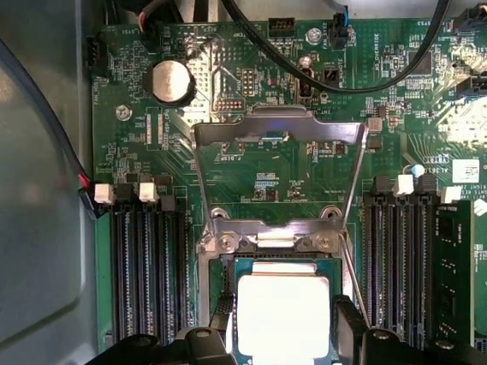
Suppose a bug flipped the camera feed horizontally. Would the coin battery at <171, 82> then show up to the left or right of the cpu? right
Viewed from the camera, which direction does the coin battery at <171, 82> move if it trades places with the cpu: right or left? right
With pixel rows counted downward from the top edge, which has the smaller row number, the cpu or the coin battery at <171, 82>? the coin battery
